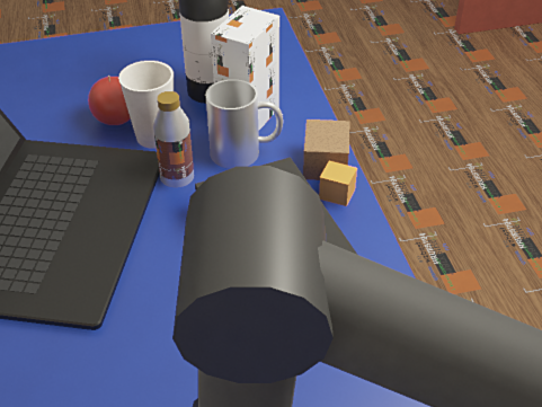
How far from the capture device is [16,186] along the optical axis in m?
1.116

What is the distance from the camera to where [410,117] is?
279.2 cm

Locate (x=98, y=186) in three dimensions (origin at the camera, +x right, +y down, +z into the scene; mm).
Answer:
(-250, -24, 1117)

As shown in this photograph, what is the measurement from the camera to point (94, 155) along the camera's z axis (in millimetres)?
1169

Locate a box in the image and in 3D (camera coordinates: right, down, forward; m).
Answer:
[325,146], at (0.077, -0.082, 1.114)

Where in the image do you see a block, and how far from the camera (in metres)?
(337,183), 1.079 metres

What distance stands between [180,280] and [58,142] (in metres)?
0.760

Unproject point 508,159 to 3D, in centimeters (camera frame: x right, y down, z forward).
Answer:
(79.5, -14.6, 262.0)

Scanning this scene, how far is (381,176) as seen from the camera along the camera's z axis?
8.398 feet

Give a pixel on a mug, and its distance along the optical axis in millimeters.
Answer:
(237, 124), 1107 millimeters

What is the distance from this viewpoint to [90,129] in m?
1.236

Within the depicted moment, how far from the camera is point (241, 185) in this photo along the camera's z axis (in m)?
0.521

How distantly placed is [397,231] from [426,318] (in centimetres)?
189.4

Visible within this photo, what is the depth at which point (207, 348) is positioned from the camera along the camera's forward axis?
1.628 feet

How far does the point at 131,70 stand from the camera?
3.822 feet
